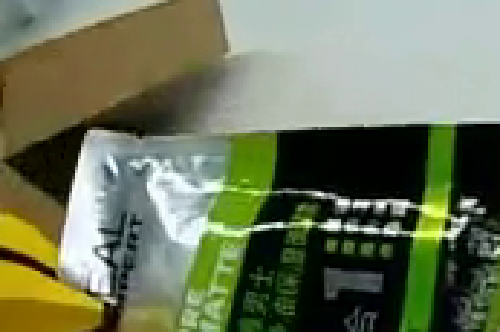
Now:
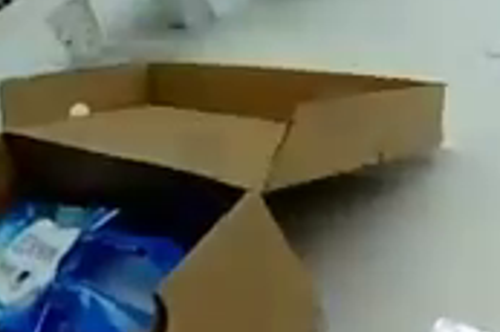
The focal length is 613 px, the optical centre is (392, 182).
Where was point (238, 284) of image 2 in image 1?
hidden
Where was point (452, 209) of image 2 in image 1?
[248, 112]
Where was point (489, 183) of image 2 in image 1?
[284, 73]
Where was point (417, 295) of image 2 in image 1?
hidden
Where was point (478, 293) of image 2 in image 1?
hidden
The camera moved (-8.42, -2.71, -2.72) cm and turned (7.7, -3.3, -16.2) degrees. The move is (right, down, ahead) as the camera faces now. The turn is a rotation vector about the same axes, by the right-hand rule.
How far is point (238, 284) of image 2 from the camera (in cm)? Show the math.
In image 1: hidden, so can't triangulate
Depth ≈ 24.3 cm
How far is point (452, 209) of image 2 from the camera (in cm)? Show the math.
In image 1: (248, 112)
Lens distortion: small
Corrected for the turn = (248, 112) rotated by (-7.7, 3.3, 16.2) degrees = (299, 162)
Disparity in x = 299 - 452 = -153 px
Pixels from centre = 299 - 392 = -93 px
Depth = (focal length × move right - pixels from centre × move ahead) / disparity = (613 × (-8.42) - (-93) × (-2.72)) / (-153) = (-5161.46 - 252.96) / (-153) = -5414.42 / (-153) = 35.4 cm
